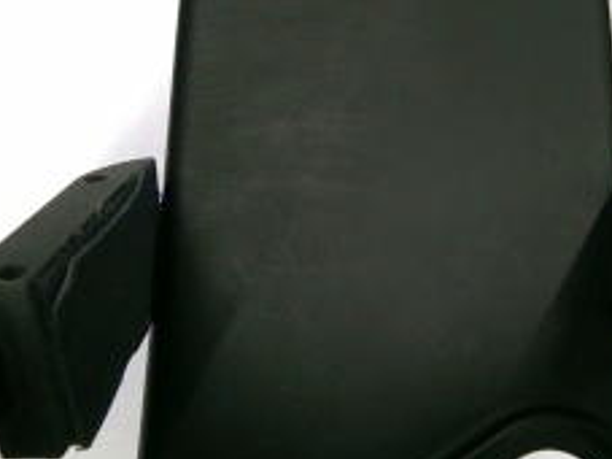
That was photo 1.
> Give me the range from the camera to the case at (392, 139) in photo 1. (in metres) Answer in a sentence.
The camera is separated from the case at (392, 139) in photo 1 by 0.088 meters.
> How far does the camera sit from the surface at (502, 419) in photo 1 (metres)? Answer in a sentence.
The scene depth at the surface at (502, 419) in photo 1 is 0.083 meters.
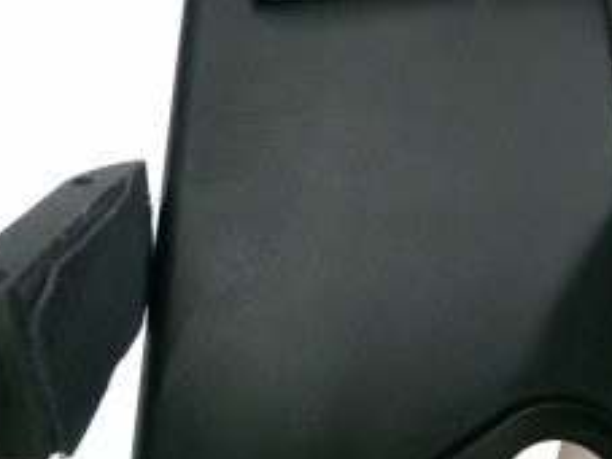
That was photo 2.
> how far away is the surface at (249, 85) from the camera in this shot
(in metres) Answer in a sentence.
The surface at (249, 85) has a depth from the camera of 0.089 meters.
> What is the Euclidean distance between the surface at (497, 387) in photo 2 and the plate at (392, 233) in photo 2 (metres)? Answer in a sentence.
The direct distance between the surface at (497, 387) in photo 2 and the plate at (392, 233) in photo 2 works out to 0.025 meters.
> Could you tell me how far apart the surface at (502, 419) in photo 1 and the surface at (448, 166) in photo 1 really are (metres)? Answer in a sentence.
From the surface at (502, 419) in photo 1 to the surface at (448, 166) in photo 1 it is 0.038 meters.
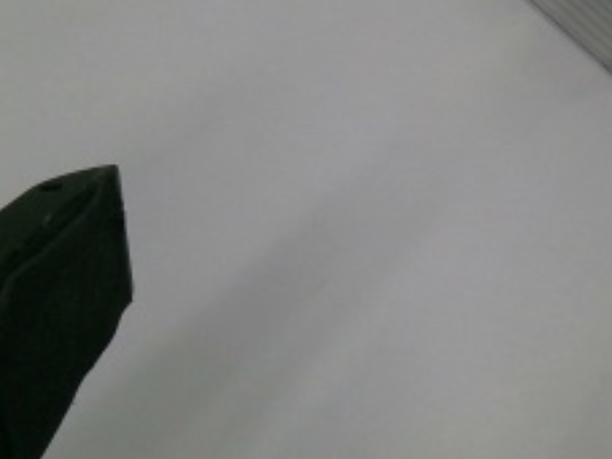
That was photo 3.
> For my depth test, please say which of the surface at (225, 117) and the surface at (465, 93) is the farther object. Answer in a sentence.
Comparing how far the surface at (225, 117) and the surface at (465, 93) are from the camera, the farther is the surface at (465, 93).
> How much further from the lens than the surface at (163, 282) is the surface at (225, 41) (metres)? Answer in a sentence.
The surface at (225, 41) is more remote from the camera than the surface at (163, 282) by 0.051 meters.
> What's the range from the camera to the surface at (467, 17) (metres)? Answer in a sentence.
Seen from the camera, the surface at (467, 17) lies at a depth of 0.320 meters.
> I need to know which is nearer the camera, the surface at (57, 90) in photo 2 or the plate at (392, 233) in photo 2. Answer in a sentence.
Of the surface at (57, 90) in photo 2 and the plate at (392, 233) in photo 2, nearest the camera position is the plate at (392, 233) in photo 2.
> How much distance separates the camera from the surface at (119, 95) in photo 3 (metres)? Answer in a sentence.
From where the picture was taken, the surface at (119, 95) in photo 3 is about 0.249 meters away.
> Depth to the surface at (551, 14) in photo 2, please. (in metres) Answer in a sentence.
The scene depth at the surface at (551, 14) in photo 2 is 0.089 meters.
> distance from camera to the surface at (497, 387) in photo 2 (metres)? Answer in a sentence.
The scene depth at the surface at (497, 387) in photo 2 is 0.079 meters.
